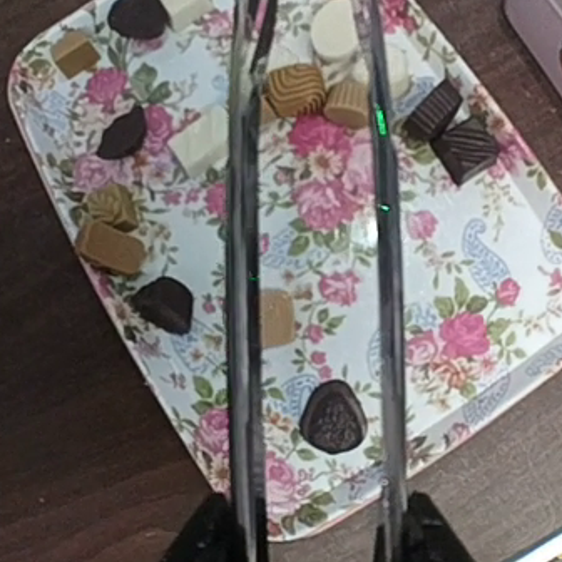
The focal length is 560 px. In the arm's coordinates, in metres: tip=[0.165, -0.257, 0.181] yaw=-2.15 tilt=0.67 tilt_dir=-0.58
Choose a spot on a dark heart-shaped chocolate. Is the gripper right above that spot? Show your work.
Dark heart-shaped chocolate: pixel (332, 420)
Going straight down, the gripper lands at: (315, 428)
Error right in the picture: about 0.007 m
Error up in the picture: about 0.004 m
Picture right, in the arm's axes = (cos(yaw), sin(yaw)) = (cos(-2.15), sin(-2.15)) = (-0.547, -0.837)
Picture up, in the arm's axes = (-sin(yaw), cos(yaw)) = (0.837, -0.547)
Move = error right * picture right + error up * picture up = 0.007 * (-0.547, -0.837) + 0.004 * (0.837, -0.547) = (0.000, -0.008) m
Target = tip + move = (0.165, -0.257) + (0.000, -0.008) = (0.165, -0.265) m
Distance to move = sqrt(0.000^2 + (-0.008)^2) = 0.008 m
Lined up (within 0.02 m)? 0.008 < 0.02, so yes
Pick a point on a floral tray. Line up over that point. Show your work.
Floral tray: pixel (509, 293)
Going straight down, the gripper lands at: (315, 428)
Error right in the picture: about 0.095 m
Error up in the picture: about 0.062 m
Picture right, in the arm's axes = (cos(yaw), sin(yaw)) = (cos(-2.15), sin(-2.15)) = (-0.547, -0.837)
Picture up, in the arm's axes = (-sin(yaw), cos(yaw)) = (0.837, -0.547)
Move = error right * picture right + error up * picture up = 0.095 * (-0.547, -0.837) + 0.062 * (0.837, -0.547) = (0.000, -0.113) m
Target = tip + move = (0.165, -0.257) + (0.000, -0.113) = (0.165, -0.370) m
Distance to move = sqrt(0.000^2 + (-0.113)^2) = 0.113 m
Lined up already (within 0.02 m)? 0.113 >= 0.02, so no
